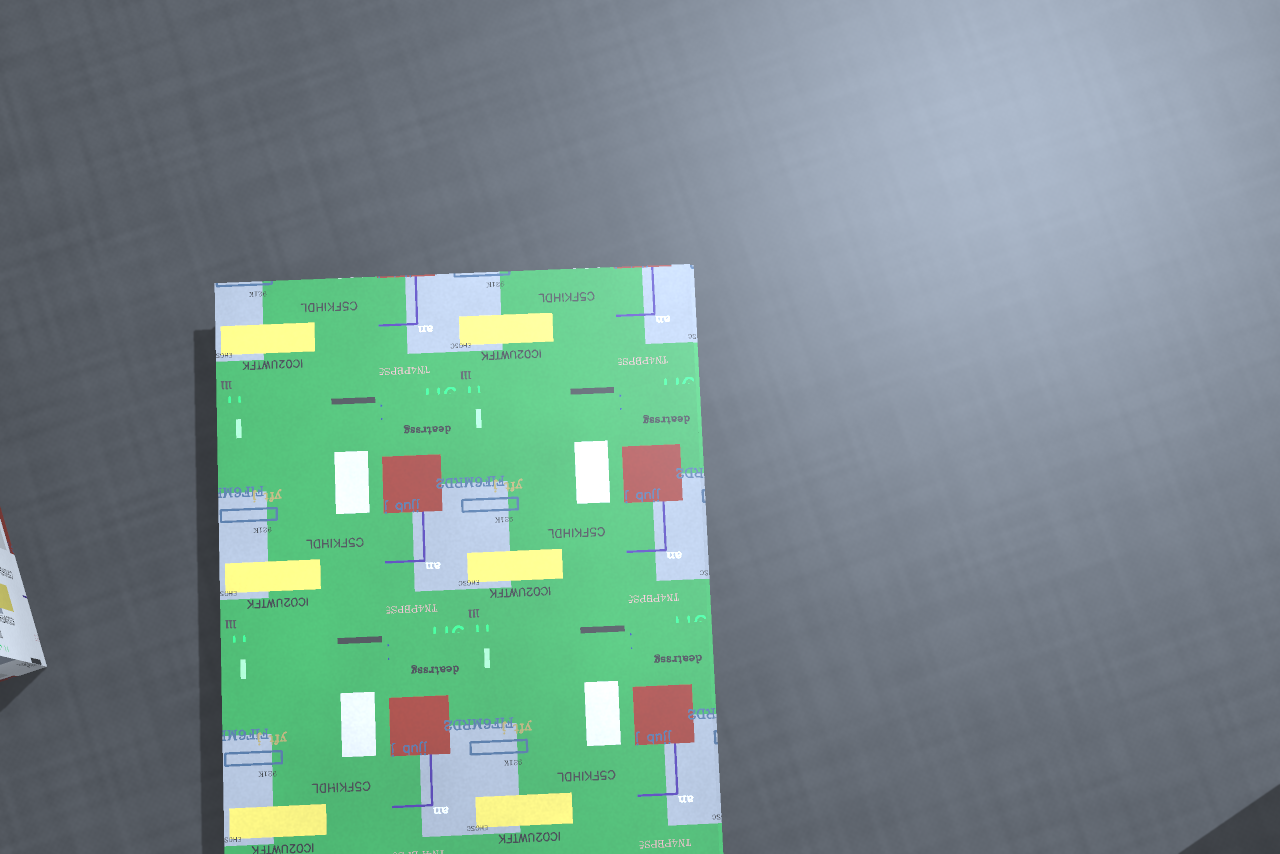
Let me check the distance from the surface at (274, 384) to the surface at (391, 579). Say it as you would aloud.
Six centimetres

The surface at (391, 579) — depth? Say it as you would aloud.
Fifty-seven centimetres

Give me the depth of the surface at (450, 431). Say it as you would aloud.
Fifty-seven centimetres

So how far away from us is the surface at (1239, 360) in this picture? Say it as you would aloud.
Sixty centimetres

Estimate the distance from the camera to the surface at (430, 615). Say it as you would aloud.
Fifty-seven centimetres

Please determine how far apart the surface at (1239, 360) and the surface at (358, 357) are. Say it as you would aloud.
Twenty-three centimetres

